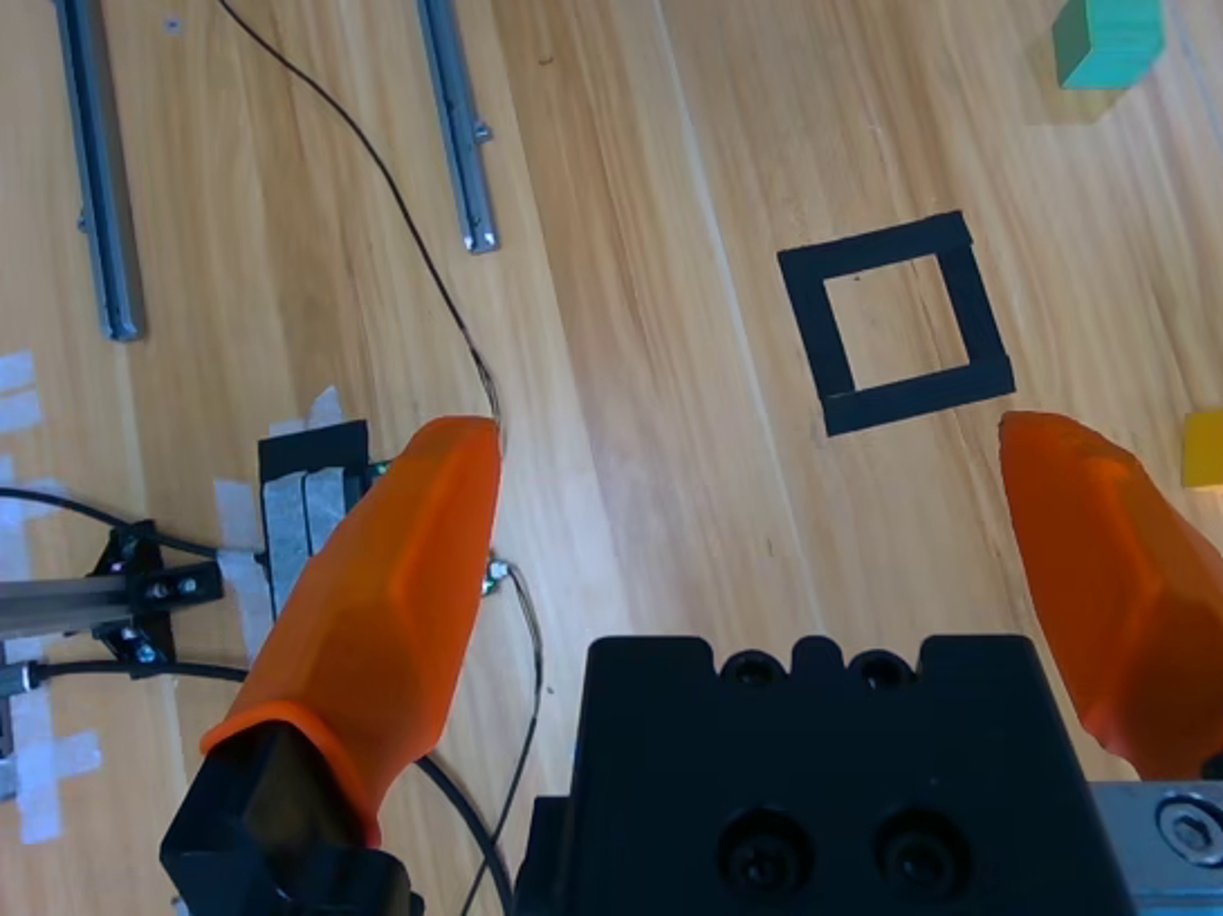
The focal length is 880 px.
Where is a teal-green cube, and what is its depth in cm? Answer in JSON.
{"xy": [1109, 39], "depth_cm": 44.8}
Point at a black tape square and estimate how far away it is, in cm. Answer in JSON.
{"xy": [939, 236], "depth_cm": 47.1}
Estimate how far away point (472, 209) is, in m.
0.455
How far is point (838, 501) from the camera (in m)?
0.447
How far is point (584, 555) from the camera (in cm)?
44.0
